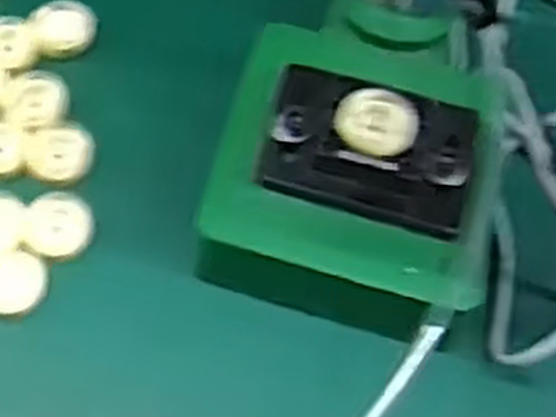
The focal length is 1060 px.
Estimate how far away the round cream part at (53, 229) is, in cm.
51.0
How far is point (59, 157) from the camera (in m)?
0.527
